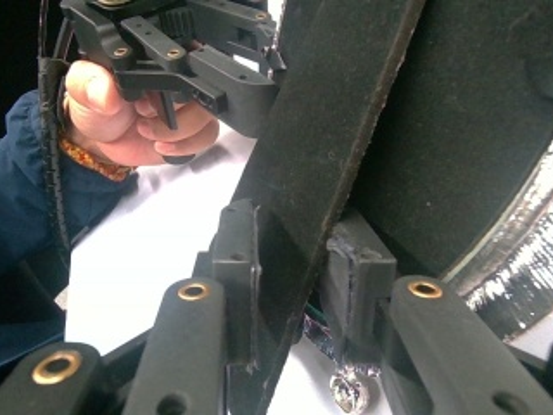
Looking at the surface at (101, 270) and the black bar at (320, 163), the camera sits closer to the black bar at (320, 163).
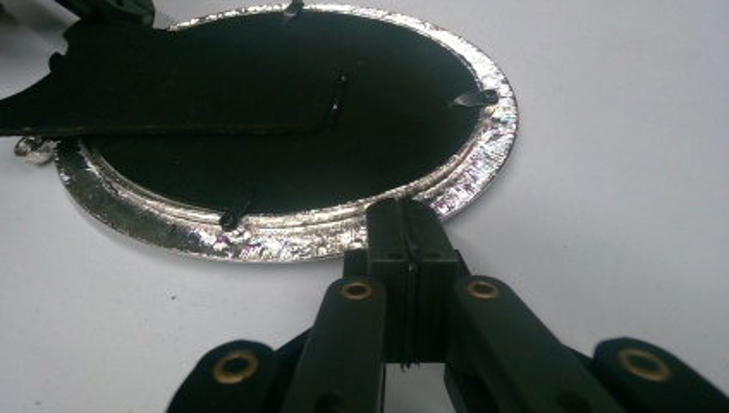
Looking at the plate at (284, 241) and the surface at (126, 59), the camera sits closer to the plate at (284, 241).
